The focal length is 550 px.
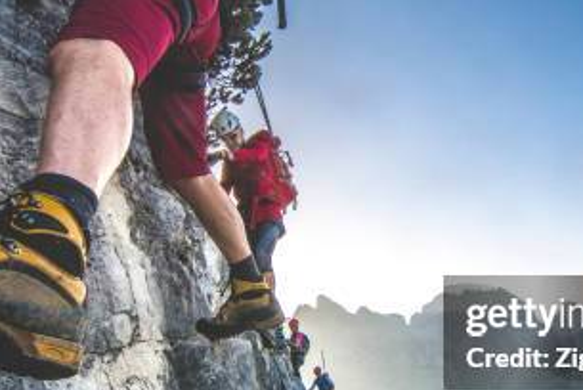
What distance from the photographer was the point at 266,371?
8.16 metres

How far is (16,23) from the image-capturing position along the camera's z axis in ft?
13.5

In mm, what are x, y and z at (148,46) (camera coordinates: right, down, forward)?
(-492, -514, 1986)

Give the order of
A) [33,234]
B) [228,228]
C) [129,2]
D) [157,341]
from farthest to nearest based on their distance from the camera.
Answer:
[157,341], [228,228], [129,2], [33,234]

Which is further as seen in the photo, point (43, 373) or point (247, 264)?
point (247, 264)

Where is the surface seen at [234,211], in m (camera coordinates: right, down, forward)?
(-0.37, 0.11, 3.68)

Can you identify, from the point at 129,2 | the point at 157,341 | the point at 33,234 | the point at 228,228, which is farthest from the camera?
the point at 157,341

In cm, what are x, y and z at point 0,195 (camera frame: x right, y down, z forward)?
(-165, 1, 333)

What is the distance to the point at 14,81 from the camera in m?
3.82

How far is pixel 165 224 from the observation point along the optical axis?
5.03m

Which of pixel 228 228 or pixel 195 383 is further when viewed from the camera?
pixel 195 383

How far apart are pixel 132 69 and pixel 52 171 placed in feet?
1.48

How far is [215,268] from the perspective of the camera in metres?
6.59

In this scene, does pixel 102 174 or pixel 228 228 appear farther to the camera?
pixel 228 228

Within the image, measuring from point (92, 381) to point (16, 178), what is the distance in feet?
4.21

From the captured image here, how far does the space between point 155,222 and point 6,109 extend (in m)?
1.57

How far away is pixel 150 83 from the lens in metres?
3.38

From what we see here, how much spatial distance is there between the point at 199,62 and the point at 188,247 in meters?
2.47

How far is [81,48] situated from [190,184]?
5.55ft

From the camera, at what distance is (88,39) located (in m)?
1.86

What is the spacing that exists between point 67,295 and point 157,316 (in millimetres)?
2775

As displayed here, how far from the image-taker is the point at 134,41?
1935mm

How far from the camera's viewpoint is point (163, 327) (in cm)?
438
